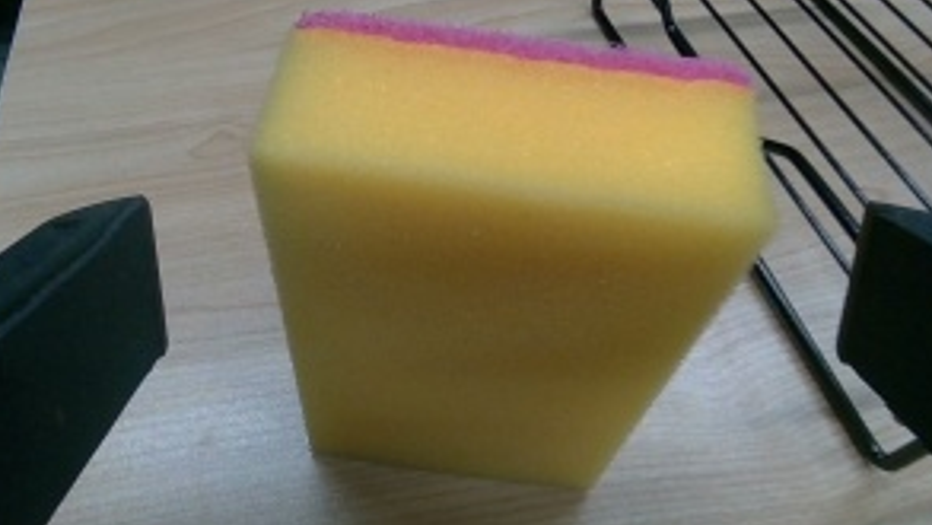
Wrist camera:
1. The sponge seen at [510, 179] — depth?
9 centimetres.
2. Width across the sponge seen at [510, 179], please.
7 centimetres.
